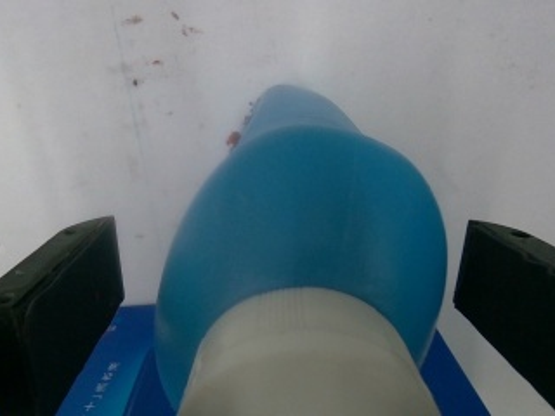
Estimate depth: the spot at pixel column 469, row 71.
(a) 588 mm (b) 359 mm (c) 219 mm

c

What's the z-distance of the spot at pixel column 87, row 87 from the camera?
(a) 71 mm (b) 213 mm (c) 123 mm

b

Can you tell how far the spot at pixel column 196, row 132 is from the camera?
(a) 914 mm (b) 112 mm (c) 454 mm (d) 226 mm

d

For this image, determine the depth of the spot at pixel column 18, row 149.
(a) 367 mm (b) 606 mm (c) 222 mm

c

Quick one: the spot at pixel column 413, row 19 or the spot at pixel column 547, row 330, which is farther out from the camera?
(a) the spot at pixel column 413, row 19 (b) the spot at pixel column 547, row 330

a

distance camera the spot at pixel column 554, row 63
(a) 463 mm (b) 219 mm (c) 103 mm (d) 980 mm

b

